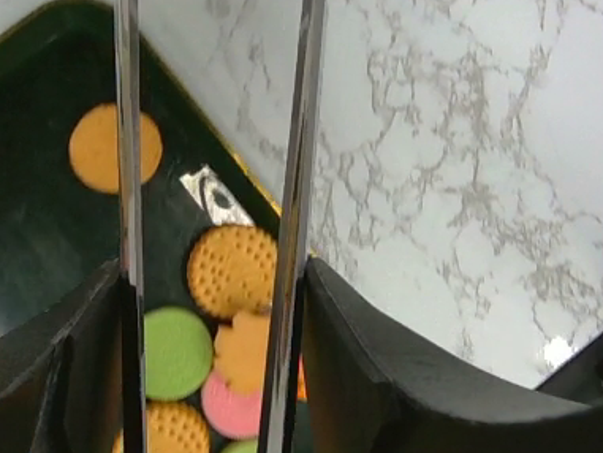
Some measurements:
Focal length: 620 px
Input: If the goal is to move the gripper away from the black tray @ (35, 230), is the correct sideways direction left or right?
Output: right
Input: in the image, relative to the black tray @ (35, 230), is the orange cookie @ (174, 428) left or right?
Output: right
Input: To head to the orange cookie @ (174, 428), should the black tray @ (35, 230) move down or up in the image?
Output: down
